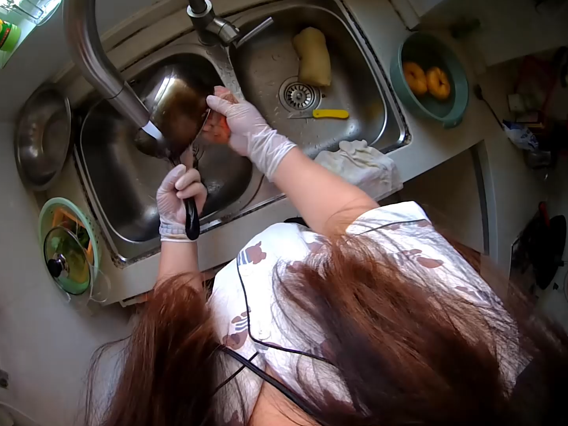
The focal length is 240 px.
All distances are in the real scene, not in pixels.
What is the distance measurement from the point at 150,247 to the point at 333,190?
0.448 metres

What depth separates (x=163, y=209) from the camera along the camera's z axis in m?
0.356

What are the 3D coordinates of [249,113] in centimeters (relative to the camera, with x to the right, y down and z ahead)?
(-5.0, -14.9, 33.8)

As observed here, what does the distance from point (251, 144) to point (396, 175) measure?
0.326 m

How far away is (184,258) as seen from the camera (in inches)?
14.13

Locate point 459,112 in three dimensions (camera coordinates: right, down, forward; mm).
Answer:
(396, -215, 401)

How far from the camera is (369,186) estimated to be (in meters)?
0.491

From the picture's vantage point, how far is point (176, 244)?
0.369 m

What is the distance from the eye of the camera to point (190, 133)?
342 mm

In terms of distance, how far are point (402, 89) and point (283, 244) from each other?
400mm

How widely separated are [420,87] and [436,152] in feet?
0.526

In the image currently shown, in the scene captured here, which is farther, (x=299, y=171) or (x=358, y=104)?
(x=358, y=104)

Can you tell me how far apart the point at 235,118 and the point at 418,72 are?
1.384ft

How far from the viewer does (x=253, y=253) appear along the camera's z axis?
309 millimetres

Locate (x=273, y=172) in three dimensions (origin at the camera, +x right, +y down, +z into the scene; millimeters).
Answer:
(-15, -59, 356)

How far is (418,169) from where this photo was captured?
499 mm

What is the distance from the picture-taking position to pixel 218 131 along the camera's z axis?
0.372 meters

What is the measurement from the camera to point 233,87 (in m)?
0.445

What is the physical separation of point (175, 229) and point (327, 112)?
48.9 cm
